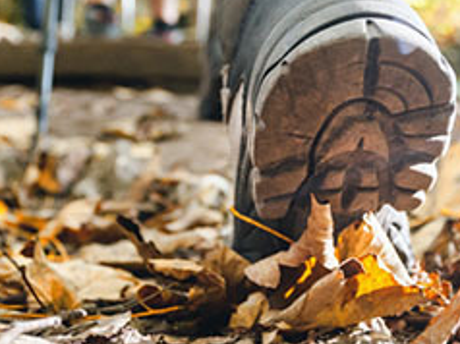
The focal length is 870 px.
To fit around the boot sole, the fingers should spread 10.6 cm.
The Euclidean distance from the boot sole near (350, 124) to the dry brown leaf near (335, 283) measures 6.9 cm.
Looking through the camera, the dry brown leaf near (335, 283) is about 35.9 cm away.
